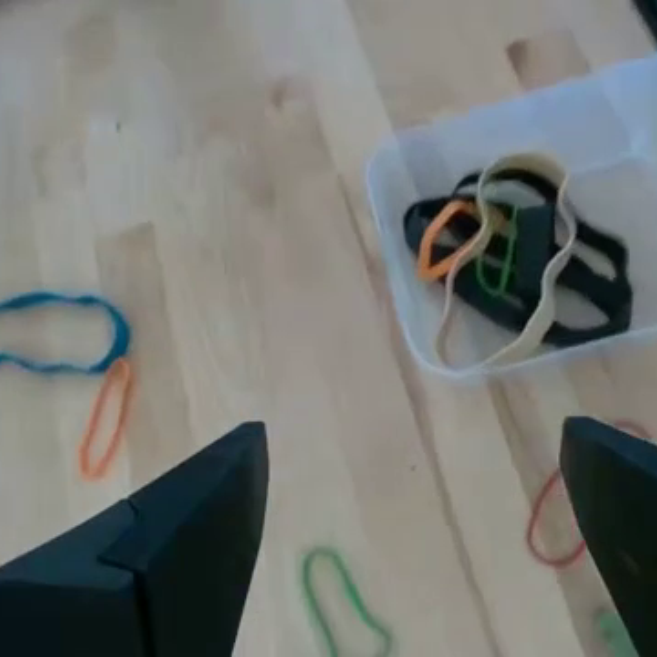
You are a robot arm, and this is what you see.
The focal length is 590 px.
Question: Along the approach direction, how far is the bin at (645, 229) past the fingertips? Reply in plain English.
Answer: 275mm or so.

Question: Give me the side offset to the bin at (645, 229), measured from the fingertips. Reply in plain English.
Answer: 170mm to the right, more or less.

